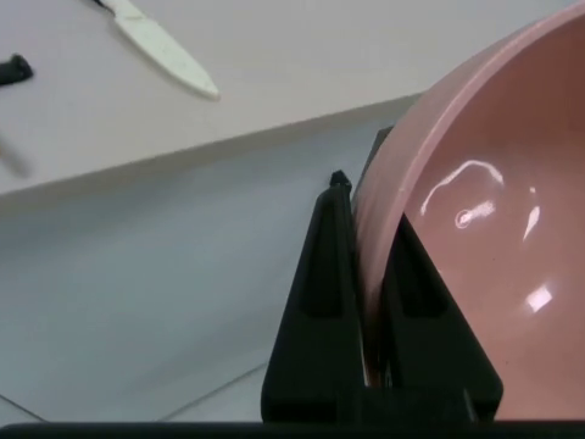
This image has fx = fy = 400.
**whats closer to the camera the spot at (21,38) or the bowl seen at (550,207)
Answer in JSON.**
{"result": "bowl seen at (550,207)"}

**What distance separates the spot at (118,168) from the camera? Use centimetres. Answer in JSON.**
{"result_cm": 27.3}

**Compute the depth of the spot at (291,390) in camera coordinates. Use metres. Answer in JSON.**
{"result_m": 0.065}

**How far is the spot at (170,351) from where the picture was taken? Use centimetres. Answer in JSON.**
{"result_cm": 55.6}

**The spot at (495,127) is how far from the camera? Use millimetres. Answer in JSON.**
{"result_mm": 137}

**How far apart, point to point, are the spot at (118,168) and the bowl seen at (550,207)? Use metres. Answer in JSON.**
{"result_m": 0.251}

